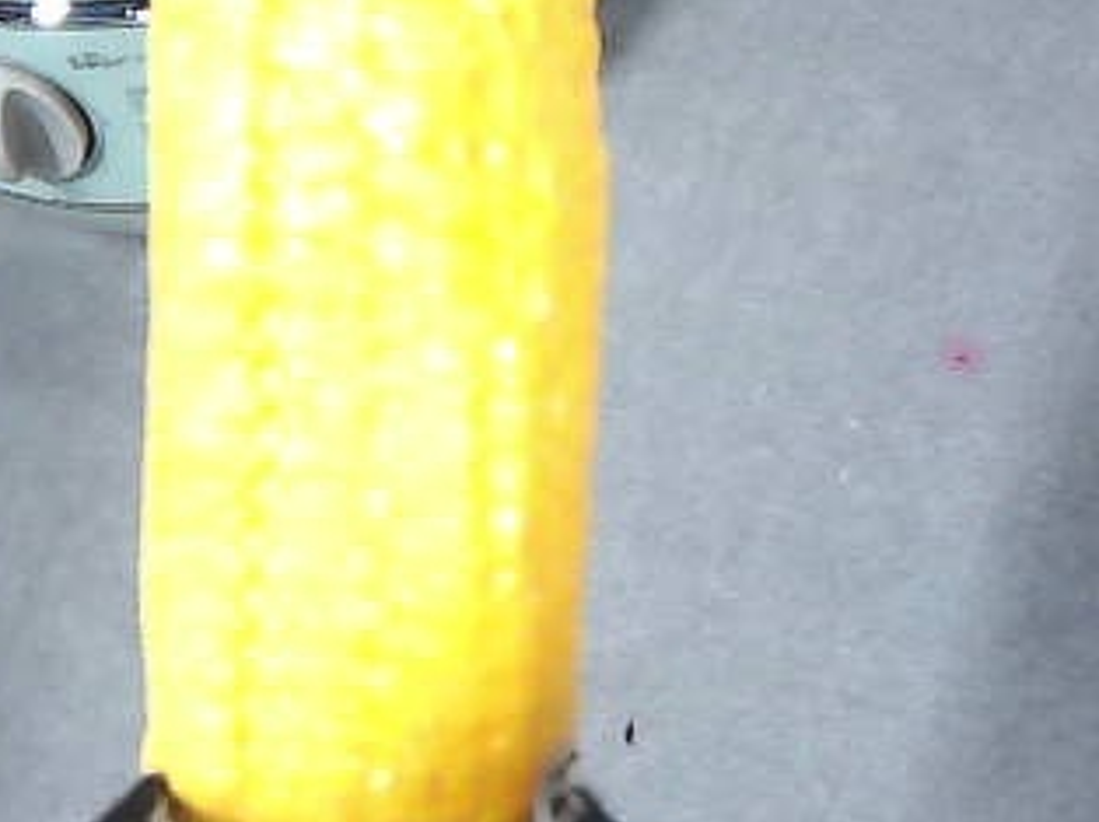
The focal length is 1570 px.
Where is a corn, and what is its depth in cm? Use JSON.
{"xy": [379, 411], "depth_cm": 11.6}
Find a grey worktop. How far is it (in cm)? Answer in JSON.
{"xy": [1044, 445], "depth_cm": 39.7}
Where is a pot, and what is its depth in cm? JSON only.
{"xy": [50, 15], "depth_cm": 36.5}
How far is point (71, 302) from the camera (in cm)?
47.4
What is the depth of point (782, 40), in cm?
46.0
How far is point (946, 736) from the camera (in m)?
0.374
